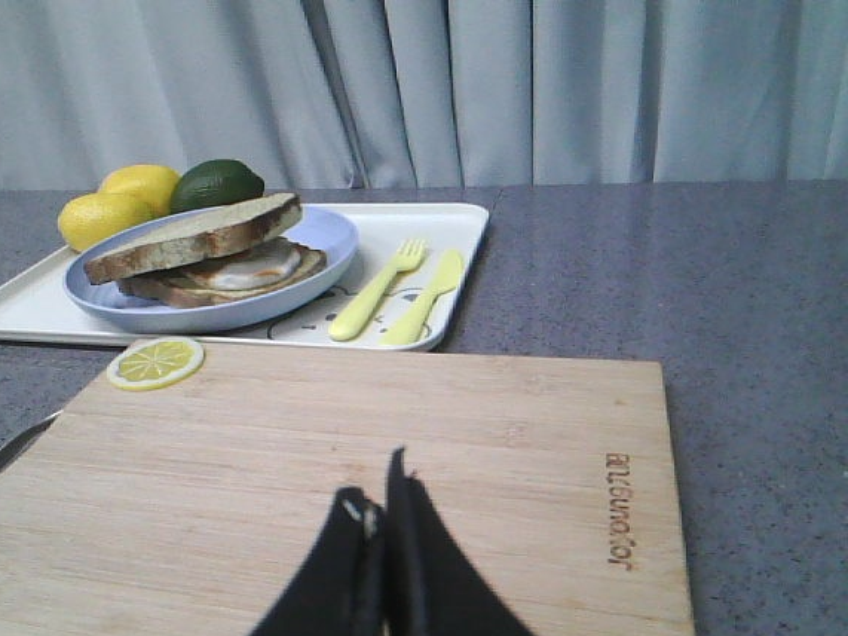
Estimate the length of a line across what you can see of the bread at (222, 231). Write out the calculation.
Physical size ≈ 16.6 cm
Edge pixels: (83, 267), (300, 211)
Apparent size = √((300 - 83)² + (267 - 211)²) = 224 px
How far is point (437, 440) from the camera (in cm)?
35.1
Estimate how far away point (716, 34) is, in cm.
60.0
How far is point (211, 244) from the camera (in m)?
0.489
